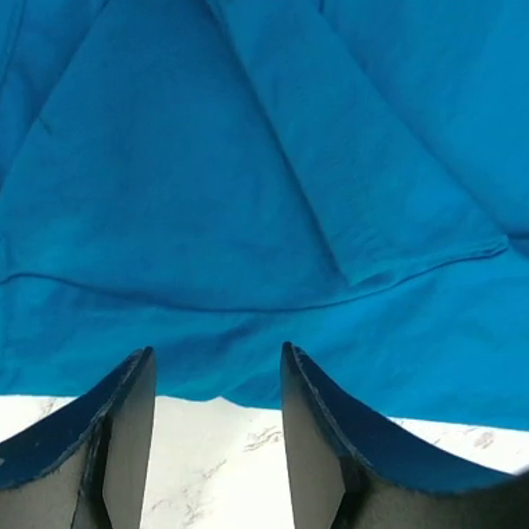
Query: What depth does the camera see the blue fabric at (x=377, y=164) at?
a: 20 centimeters
b: 201 centimeters
c: 93 centimeters
d: 43 centimeters
Result: a
Query: Side offset from my fingertips to the blue fabric?
a: 6 centimeters to the left
b: 6 centimeters to the right
Result: b
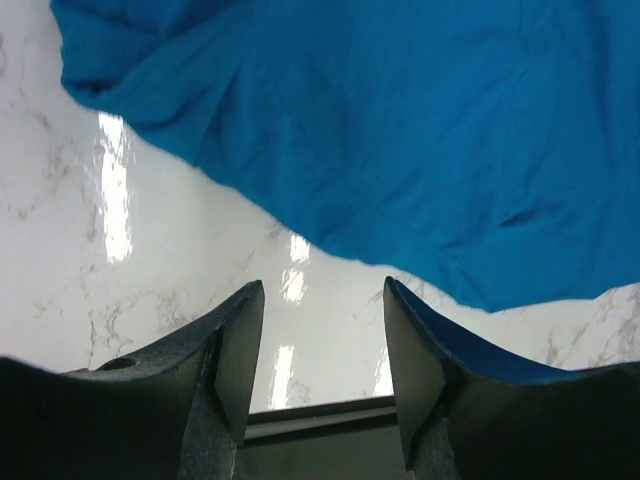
Query: What depth does the camera see the blue cloth at (x=450, y=142) at?
a: 46 centimeters
b: 85 centimeters
c: 156 centimeters
d: 25 centimeters
Result: d
Query: Side offset from my fingertips to the blue cloth at (x=450, y=142)?
a: 8 centimeters to the right
b: 8 centimeters to the left
Result: a
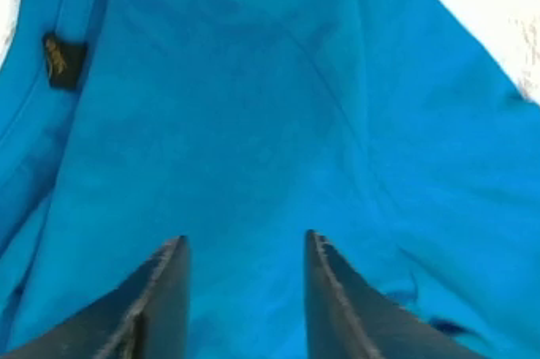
Query: What depth does the camera see the blue fabric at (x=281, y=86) at?
a: 15 centimeters
b: 9 centimeters
c: 39 centimeters
d: 24 centimeters
Result: d
